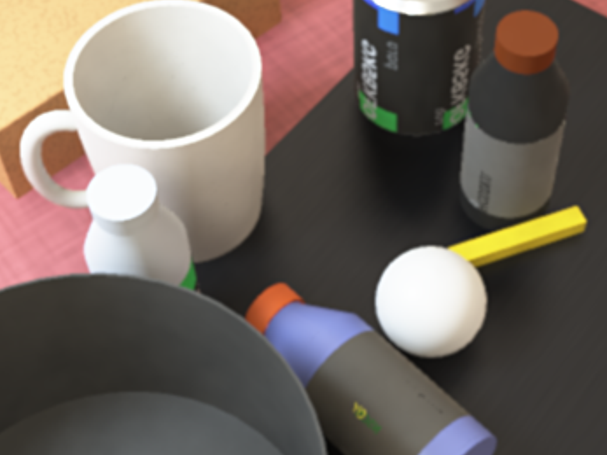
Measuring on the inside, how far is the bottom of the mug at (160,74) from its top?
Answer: 11.1 centimetres
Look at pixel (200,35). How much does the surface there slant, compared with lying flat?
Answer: 88°
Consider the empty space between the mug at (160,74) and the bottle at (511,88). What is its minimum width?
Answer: 10.6 centimetres
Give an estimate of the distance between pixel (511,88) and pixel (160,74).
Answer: 19.9 centimetres
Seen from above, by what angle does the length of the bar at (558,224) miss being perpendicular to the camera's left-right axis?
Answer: 75°
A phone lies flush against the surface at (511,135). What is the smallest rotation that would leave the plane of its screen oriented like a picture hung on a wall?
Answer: 1°
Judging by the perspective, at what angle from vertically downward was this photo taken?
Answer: 35°
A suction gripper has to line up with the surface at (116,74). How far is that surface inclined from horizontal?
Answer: 87°
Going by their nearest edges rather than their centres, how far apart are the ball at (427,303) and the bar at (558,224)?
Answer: 1.5 centimetres
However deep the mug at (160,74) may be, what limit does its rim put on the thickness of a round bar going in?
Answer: 9.0 centimetres
